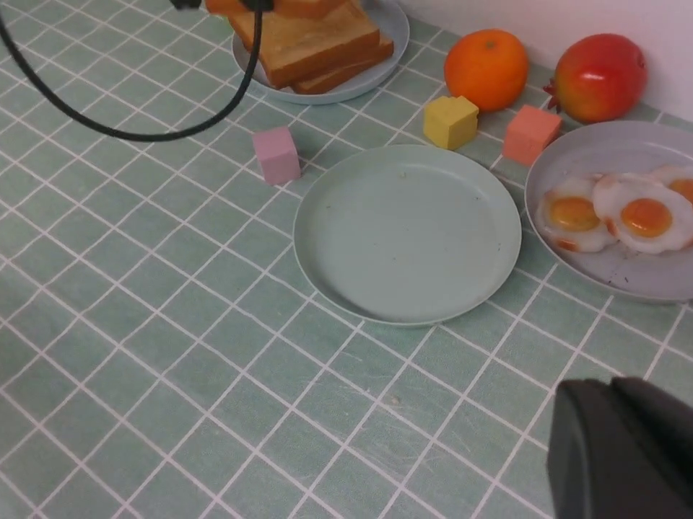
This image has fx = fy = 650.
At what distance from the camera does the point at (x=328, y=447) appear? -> About 457 millimeters.
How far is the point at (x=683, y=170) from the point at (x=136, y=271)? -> About 474 millimeters.
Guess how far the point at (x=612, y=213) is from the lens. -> About 538 millimeters.
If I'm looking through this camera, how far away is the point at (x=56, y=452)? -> About 469 millimeters.
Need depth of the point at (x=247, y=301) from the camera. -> About 533 millimeters.
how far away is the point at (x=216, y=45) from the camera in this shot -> About 730 millimeters.
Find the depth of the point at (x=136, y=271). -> About 558 millimeters.
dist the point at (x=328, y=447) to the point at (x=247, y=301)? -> About 141 millimeters.
